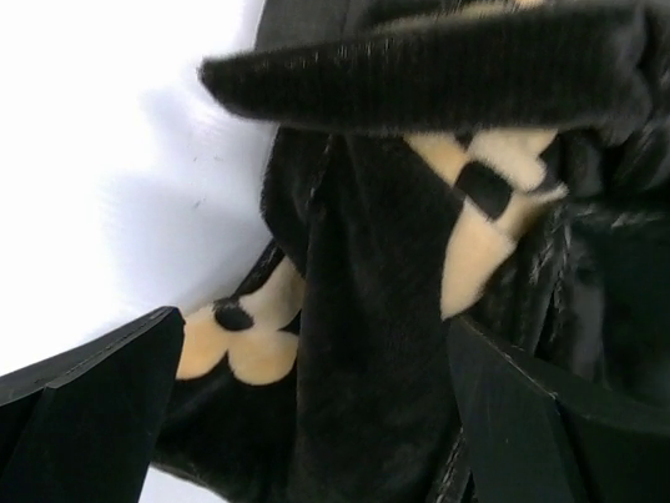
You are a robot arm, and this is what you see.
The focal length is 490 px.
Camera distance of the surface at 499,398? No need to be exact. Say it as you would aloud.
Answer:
Ten centimetres
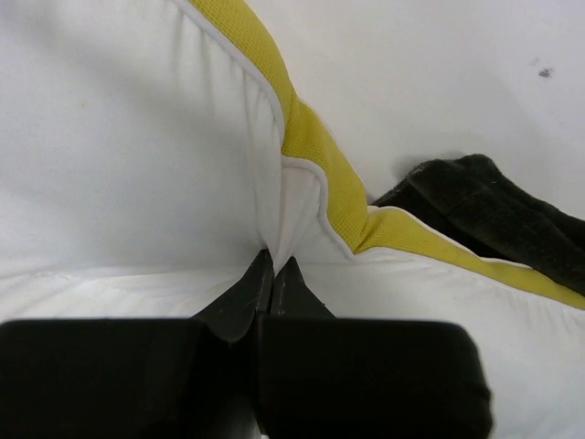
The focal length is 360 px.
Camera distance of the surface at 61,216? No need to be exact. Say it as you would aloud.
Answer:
Twenty-one centimetres
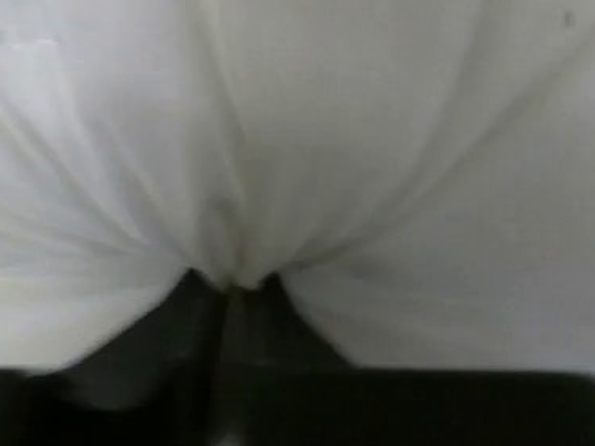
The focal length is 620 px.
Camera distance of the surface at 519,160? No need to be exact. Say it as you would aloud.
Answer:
Sixteen centimetres
